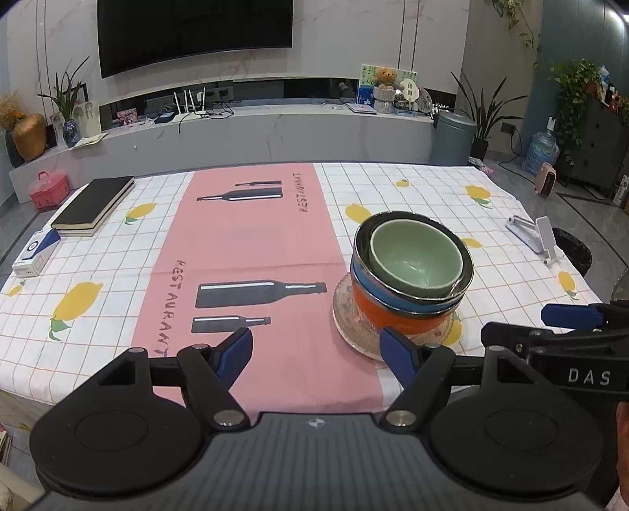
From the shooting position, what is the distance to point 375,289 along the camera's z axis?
26.2 cm

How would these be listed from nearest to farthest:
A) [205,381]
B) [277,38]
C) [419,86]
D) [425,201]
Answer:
[205,381] < [425,201] < [277,38] < [419,86]

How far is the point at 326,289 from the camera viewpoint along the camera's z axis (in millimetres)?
398

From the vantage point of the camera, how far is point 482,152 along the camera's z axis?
1740mm

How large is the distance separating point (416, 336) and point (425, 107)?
187.0cm

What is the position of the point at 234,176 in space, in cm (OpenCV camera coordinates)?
(-18.7, -19.9, 64.2)

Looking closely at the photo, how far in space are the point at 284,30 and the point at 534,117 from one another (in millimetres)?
2124

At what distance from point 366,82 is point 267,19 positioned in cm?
75.0

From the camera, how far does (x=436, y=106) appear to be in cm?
165.4

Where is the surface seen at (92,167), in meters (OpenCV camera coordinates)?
(-1.454, -0.624, 1.433)

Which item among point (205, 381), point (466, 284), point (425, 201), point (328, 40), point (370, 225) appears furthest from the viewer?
point (328, 40)

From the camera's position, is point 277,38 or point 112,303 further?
point 277,38

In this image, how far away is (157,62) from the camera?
124.5 centimetres

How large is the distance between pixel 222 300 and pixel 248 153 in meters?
1.441

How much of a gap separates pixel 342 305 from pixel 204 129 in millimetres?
1527

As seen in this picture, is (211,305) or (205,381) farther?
(211,305)

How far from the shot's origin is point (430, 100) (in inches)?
65.73

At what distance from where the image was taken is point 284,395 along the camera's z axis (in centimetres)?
28.3

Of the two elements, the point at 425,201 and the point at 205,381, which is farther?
the point at 425,201

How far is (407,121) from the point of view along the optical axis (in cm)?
158.2

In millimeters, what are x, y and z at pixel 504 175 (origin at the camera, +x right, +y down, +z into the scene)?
(1446, -666, 1843)

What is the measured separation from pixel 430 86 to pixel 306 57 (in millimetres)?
870

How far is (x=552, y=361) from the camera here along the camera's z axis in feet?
0.312
